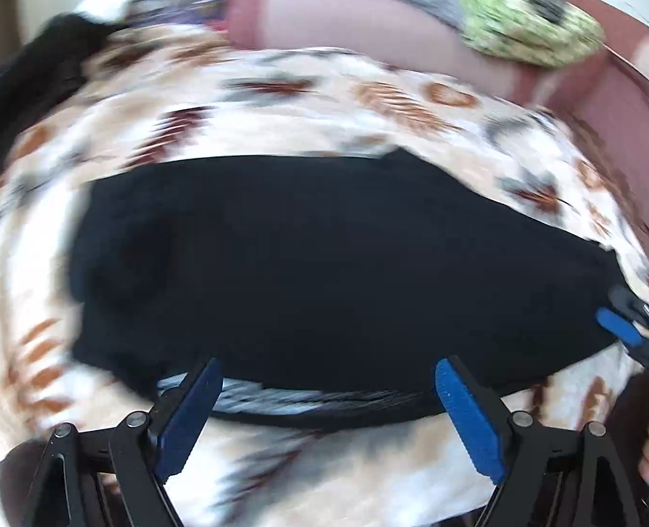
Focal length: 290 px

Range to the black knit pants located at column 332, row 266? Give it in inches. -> 7.5 in.
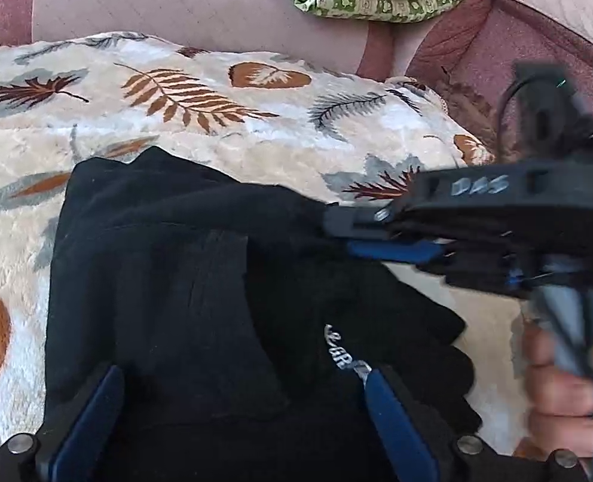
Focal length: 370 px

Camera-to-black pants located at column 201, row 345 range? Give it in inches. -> 4.7 in.
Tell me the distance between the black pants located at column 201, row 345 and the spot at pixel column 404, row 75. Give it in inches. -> 32.1 in.
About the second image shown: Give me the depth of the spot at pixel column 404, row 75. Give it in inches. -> 29.9 in.
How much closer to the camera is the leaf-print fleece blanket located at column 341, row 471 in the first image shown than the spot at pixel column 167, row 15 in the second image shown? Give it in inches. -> 14.3 in.
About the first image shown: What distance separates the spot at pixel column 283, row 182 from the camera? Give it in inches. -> 8.3 in.
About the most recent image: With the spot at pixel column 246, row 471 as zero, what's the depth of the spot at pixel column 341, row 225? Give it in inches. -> 3.4 in.
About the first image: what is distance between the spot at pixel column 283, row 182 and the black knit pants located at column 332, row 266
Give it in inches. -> 2.9 in.
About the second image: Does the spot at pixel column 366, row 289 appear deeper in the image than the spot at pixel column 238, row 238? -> Yes.
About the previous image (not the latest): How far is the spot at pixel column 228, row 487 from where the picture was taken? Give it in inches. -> 4.7 in.
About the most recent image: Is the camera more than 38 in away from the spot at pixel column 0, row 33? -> No.
